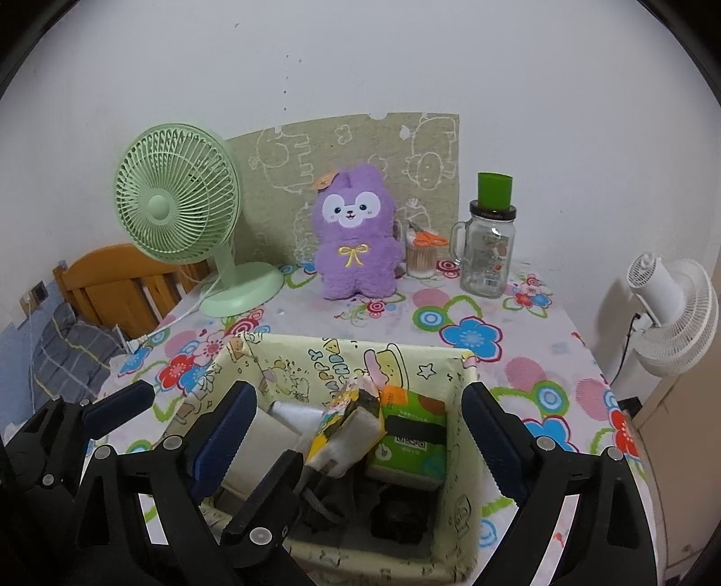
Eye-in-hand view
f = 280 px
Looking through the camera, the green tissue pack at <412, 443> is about 16 cm away.
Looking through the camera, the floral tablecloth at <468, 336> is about 33 cm away.
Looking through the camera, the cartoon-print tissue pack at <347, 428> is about 15 cm away.
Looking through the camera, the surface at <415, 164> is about 43 cm away.
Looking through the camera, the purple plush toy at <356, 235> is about 39 cm away.
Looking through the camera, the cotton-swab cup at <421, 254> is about 44 cm away.
